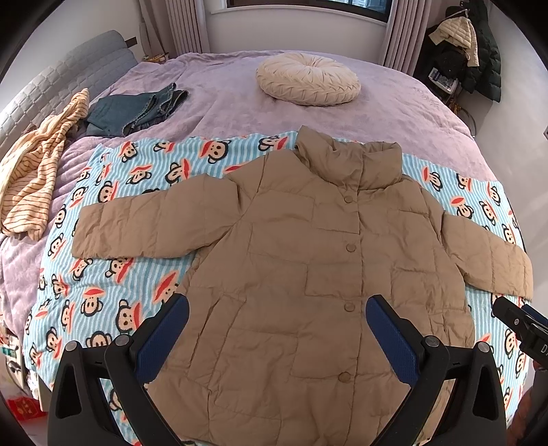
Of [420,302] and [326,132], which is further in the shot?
[326,132]

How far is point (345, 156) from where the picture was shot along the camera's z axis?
1.276 feet

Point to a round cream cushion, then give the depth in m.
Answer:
(308, 82), 0.508 m

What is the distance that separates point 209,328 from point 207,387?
0.304ft

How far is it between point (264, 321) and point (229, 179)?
0.919ft

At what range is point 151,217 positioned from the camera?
14.90 inches

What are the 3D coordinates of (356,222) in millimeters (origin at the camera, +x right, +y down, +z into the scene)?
(147, -20, 365)

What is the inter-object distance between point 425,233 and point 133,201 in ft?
2.08

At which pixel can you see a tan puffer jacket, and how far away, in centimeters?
[301, 261], 33.2 centimeters

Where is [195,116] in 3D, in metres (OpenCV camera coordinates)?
(-0.259, -0.381, 0.576)

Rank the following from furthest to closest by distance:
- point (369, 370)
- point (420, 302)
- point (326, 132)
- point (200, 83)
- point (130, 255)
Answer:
1. point (200, 83)
2. point (326, 132)
3. point (130, 255)
4. point (420, 302)
5. point (369, 370)

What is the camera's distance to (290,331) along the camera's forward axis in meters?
0.27

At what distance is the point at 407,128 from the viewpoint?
54.3 cm

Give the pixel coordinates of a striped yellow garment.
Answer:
[31, 172]

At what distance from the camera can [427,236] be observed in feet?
1.11

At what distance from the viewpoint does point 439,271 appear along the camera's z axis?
0.990 ft

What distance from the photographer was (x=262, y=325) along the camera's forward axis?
0.28 m

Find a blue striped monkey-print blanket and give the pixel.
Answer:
[113,274]

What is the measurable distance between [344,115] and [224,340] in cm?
65.8

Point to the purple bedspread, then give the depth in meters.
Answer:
(394,117), 0.567 meters

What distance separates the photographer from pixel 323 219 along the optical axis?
0.37 meters
